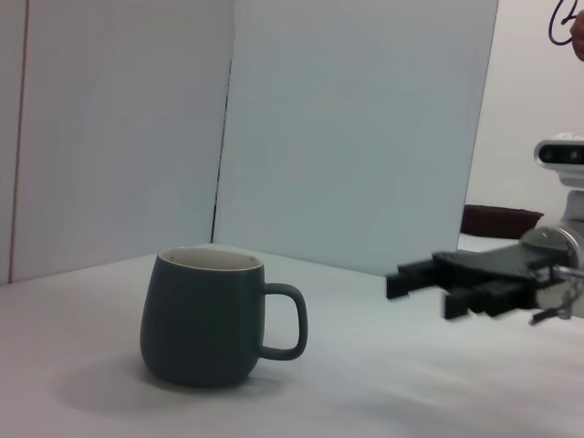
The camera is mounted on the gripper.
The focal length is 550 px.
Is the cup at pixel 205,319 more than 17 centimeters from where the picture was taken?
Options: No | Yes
Yes
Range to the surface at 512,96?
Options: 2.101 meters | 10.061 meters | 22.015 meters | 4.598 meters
2.101 meters
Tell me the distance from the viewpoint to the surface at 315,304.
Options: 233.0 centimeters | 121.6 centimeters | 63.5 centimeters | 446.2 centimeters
63.5 centimeters
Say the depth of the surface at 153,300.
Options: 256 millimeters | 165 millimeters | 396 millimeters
396 millimeters
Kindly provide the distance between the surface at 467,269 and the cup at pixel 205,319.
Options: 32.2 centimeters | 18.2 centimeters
18.2 centimeters
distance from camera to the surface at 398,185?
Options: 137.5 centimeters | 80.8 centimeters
80.8 centimeters
